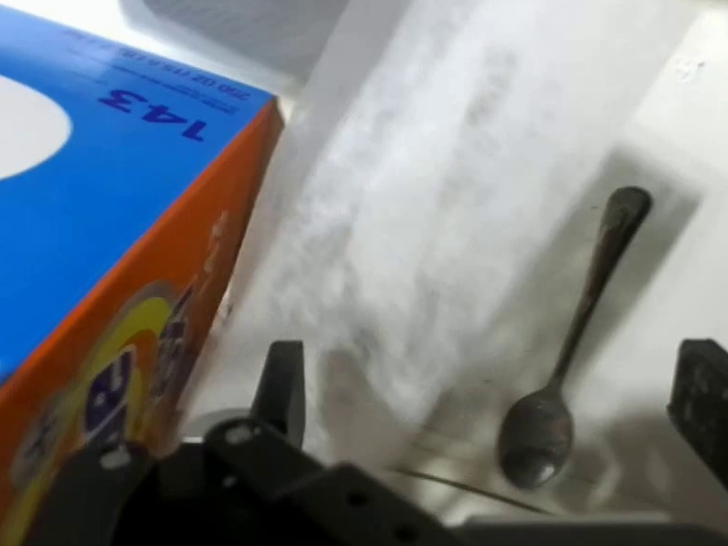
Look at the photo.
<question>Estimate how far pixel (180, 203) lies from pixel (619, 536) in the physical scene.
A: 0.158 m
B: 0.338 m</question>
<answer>A: 0.158 m</answer>
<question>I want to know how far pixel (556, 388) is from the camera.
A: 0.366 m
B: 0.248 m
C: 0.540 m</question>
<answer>A: 0.366 m</answer>
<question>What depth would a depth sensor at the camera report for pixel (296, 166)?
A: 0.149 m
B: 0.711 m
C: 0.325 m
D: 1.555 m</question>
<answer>C: 0.325 m</answer>
